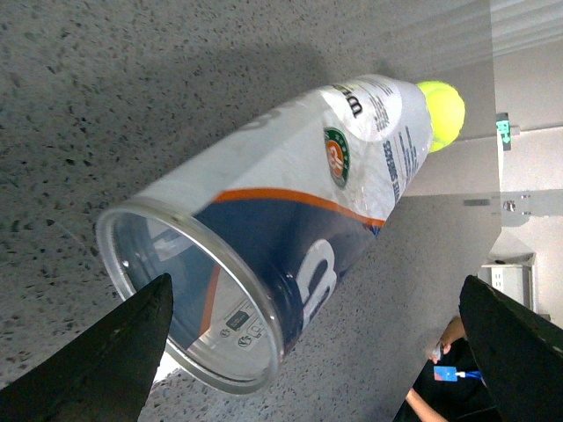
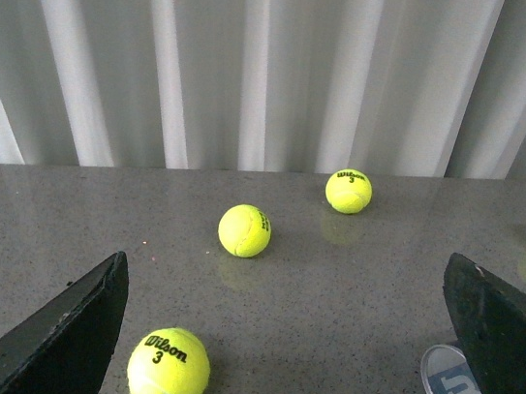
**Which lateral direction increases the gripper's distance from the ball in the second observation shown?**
Right.

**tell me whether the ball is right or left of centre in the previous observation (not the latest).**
Right.

